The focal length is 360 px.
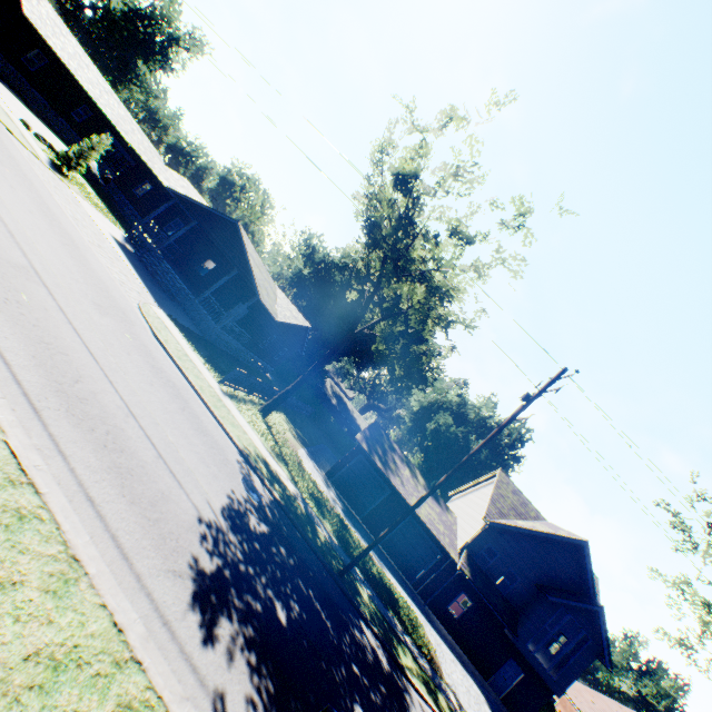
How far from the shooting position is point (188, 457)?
9.68m

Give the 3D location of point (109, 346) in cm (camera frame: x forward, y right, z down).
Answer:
(1034, -716, -27)

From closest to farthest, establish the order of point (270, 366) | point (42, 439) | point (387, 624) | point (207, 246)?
point (42, 439) < point (387, 624) < point (207, 246) < point (270, 366)

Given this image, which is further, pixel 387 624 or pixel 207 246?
pixel 207 246

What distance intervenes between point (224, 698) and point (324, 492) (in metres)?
16.7

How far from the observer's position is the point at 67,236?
14031mm

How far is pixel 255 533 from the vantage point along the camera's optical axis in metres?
9.91

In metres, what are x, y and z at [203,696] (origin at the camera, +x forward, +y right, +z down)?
(5.01, -2.15, 4.80)

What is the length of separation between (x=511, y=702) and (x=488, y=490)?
43.4 feet

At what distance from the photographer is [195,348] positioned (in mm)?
18891

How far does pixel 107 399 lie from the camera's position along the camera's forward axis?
8250 mm

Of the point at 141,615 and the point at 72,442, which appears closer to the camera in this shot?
the point at 141,615

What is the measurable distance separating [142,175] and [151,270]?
15733mm

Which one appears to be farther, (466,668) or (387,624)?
(466,668)

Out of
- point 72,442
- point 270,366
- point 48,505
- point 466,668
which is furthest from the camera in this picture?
point 270,366

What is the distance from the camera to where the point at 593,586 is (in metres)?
24.0

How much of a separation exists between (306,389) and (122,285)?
33.5m

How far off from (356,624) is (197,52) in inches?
4271

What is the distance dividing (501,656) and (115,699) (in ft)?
92.8

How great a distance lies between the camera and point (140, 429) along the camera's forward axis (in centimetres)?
858

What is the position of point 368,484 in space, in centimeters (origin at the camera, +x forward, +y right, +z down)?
(2619, 94, 945)

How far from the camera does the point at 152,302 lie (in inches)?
726

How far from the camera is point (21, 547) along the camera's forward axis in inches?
166
